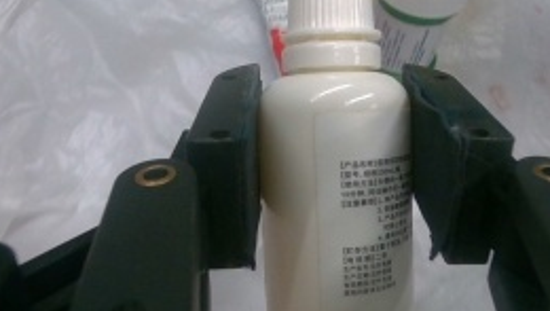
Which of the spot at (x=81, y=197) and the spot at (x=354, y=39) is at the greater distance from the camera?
the spot at (x=81, y=197)
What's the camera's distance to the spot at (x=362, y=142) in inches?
approx. 3.0 inches
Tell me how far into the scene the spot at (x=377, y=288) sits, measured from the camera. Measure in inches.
approx. 3.4 inches
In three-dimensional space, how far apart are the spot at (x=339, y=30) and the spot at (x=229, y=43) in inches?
approx. 5.7 inches
